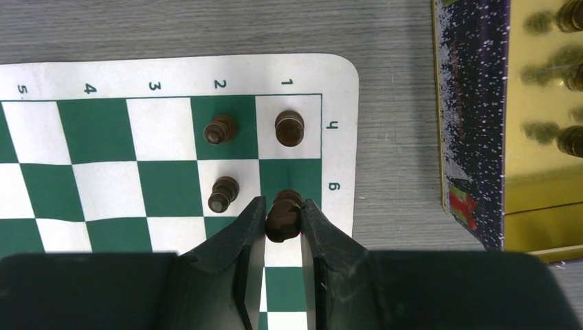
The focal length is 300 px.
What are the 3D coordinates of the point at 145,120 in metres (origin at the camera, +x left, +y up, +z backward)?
(0.083, 0.028, -0.171)

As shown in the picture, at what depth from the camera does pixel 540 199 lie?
0.180 m

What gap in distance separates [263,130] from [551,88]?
161 mm

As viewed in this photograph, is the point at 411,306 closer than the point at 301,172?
Yes

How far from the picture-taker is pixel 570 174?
0.176 meters

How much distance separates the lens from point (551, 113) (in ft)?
0.545

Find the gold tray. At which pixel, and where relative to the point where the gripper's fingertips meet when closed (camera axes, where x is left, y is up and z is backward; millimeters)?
(544, 172), offset (-156, 16, -26)

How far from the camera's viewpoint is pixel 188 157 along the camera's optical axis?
6.98 inches

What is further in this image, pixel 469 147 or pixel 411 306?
pixel 469 147

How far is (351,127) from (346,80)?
1.03 inches

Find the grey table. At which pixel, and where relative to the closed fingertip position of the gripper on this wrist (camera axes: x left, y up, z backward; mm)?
(206, 27), offset (41, 94, -9)

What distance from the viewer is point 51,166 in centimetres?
17.9

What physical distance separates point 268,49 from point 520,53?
0.135 metres

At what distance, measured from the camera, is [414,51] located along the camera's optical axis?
0.161m

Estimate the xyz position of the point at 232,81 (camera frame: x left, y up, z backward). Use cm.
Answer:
(3.1, 4.9, -16.5)

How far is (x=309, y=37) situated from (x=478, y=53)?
80 millimetres

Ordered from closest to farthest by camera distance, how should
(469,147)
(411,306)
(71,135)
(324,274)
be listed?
(411,306), (324,274), (469,147), (71,135)

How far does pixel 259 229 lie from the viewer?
12.3cm

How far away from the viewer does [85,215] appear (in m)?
0.188
